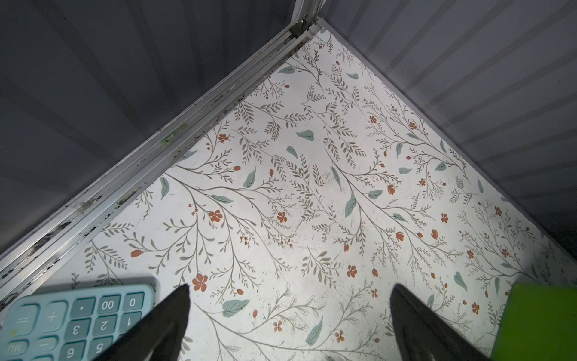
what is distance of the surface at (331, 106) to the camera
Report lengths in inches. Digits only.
14.4
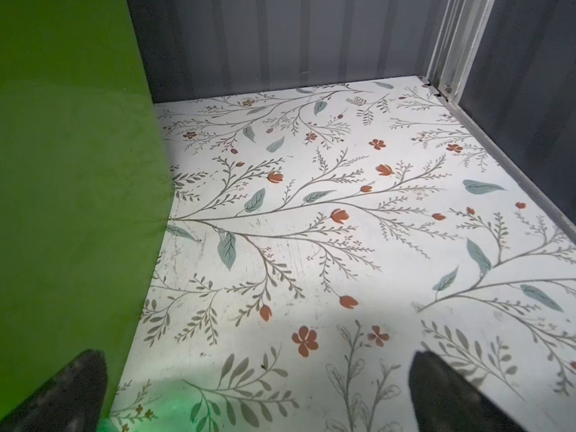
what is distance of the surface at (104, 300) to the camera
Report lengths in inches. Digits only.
6.6
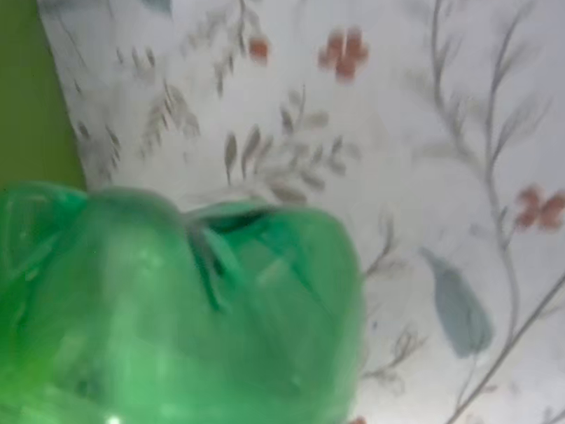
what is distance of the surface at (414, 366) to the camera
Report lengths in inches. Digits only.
6.8
